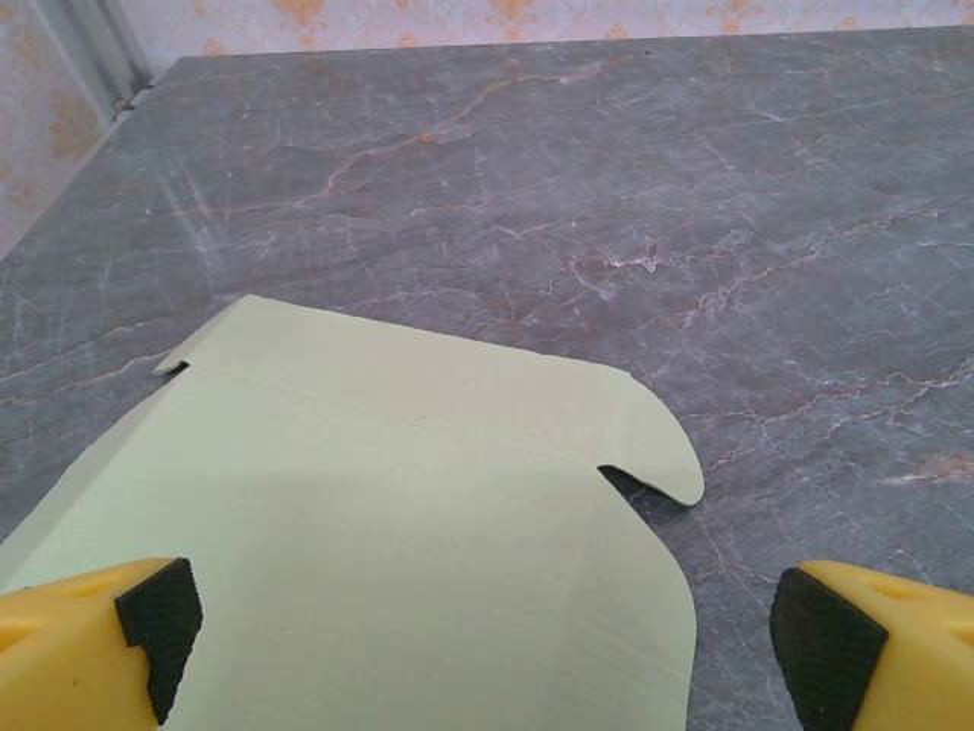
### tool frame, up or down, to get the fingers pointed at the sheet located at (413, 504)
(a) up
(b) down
(b)

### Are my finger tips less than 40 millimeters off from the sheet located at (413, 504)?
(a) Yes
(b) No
(b)

